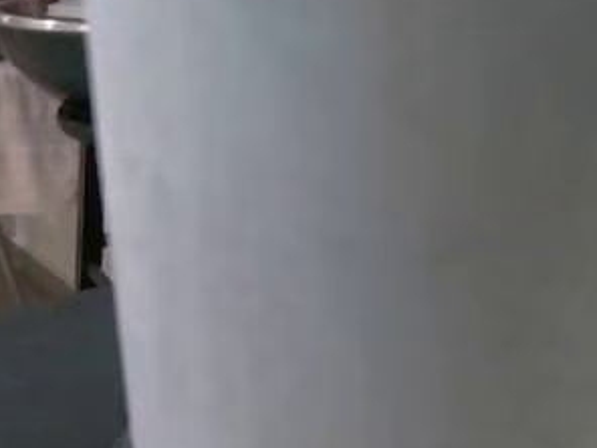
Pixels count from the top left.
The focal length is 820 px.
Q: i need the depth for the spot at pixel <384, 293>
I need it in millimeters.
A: around 46 millimeters
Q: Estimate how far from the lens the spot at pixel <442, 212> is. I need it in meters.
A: around 0.044 meters
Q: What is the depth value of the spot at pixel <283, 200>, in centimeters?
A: around 4.6 centimeters
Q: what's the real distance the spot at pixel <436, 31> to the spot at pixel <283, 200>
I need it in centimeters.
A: around 1.2 centimeters
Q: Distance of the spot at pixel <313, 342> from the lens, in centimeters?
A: around 4.8 centimeters
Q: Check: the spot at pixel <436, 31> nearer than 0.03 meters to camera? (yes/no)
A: no
